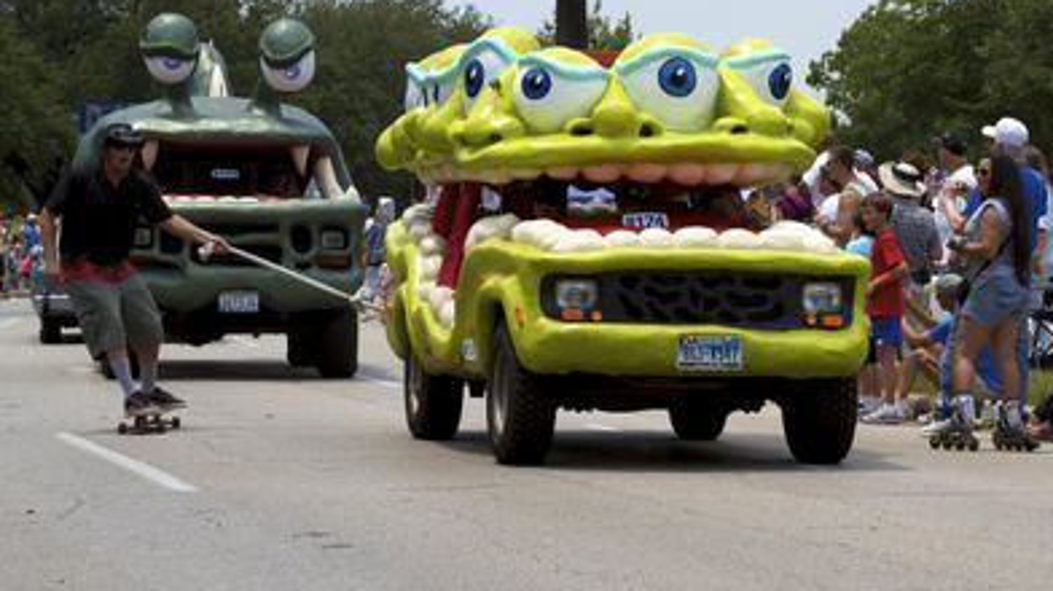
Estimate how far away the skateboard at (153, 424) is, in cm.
1843.8
